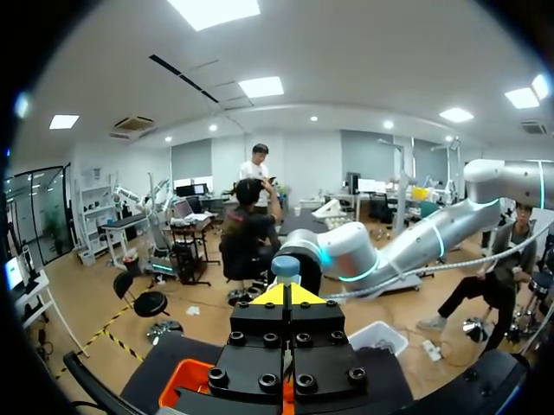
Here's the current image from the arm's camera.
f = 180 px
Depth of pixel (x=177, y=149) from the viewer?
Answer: Looks like 490.8 cm.
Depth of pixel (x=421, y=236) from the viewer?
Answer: Looks like 31.1 cm.
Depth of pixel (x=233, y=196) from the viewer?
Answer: Looks like 400.7 cm.
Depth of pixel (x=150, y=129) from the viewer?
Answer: Looks like 297.2 cm.
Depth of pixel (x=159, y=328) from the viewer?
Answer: Looks like 107.0 cm.
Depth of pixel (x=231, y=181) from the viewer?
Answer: Looks like 502.2 cm.
